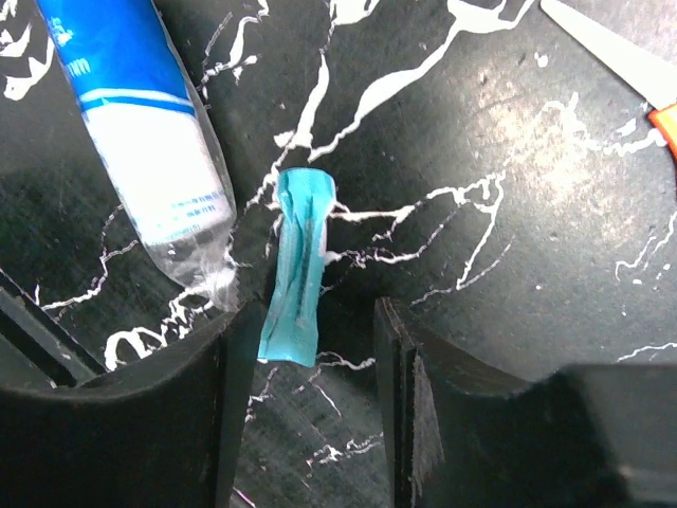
Input: How far is the scissors from my fingertips?
Output: 12.2 cm
